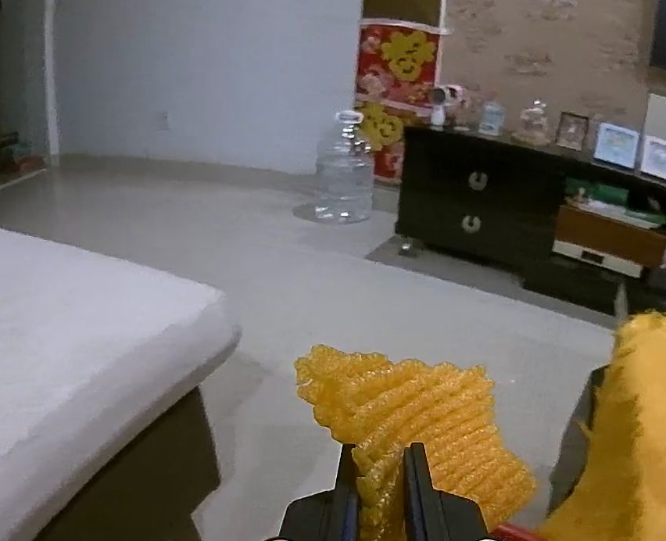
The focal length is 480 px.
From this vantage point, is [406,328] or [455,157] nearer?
[406,328]

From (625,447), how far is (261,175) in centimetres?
216.3

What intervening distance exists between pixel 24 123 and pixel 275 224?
2.81 m

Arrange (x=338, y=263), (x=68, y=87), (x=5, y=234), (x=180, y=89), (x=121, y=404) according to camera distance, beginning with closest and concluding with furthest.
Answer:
(x=121, y=404)
(x=5, y=234)
(x=338, y=263)
(x=180, y=89)
(x=68, y=87)

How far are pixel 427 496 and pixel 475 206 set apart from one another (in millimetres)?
1423

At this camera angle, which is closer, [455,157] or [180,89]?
[455,157]

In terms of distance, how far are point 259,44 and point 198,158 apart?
28.62 inches

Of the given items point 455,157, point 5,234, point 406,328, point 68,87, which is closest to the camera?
point 5,234

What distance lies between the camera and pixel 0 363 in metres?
0.35

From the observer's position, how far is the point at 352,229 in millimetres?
1842

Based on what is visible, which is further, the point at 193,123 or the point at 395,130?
the point at 193,123

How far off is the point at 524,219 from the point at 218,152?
165.2 centimetres

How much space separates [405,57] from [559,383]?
1.36 meters

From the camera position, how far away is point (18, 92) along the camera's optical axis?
10.167 feet

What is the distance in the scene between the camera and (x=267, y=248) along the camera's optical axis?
1.68 meters

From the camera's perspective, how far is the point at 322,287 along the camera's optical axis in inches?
55.83

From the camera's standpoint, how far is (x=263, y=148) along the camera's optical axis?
2.31 m

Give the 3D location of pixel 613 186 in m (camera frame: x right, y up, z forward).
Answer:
(0.833, 0.283, 1.279)

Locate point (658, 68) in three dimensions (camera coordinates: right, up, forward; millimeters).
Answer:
(1034, 720, 1236)

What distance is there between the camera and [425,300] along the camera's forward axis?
4.426 feet

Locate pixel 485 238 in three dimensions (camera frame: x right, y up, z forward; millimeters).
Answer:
(469, 108, 1451)

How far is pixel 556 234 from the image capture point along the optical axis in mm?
1379

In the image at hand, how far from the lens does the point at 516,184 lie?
1.36m
